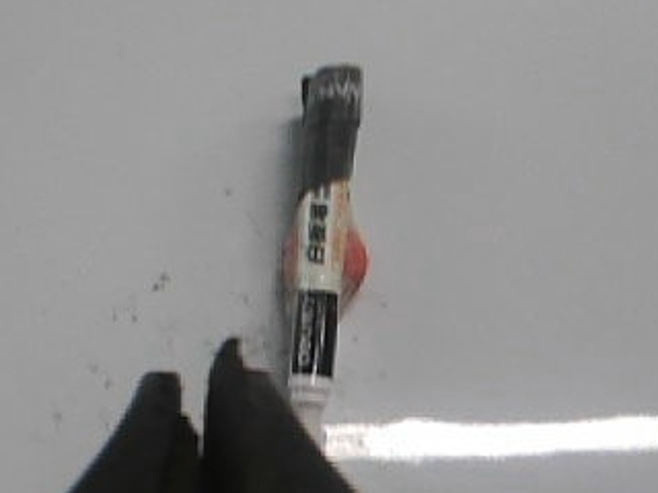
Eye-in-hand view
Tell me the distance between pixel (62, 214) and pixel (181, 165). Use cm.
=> 4.8 cm
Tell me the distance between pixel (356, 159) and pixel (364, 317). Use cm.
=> 6.0 cm
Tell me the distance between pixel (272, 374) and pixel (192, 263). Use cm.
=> 4.9 cm
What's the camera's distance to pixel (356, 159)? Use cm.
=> 37.9 cm
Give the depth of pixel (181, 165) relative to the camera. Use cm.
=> 37.2 cm
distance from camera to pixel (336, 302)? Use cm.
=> 34.1 cm
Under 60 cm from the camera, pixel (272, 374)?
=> yep
